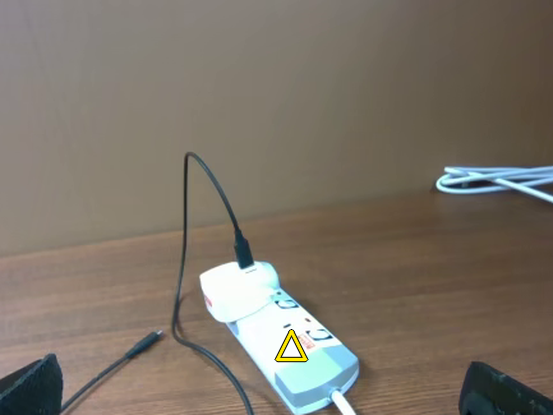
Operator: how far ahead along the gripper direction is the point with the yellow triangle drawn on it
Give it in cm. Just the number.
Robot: 19
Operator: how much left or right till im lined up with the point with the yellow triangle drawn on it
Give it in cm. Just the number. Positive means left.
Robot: -2
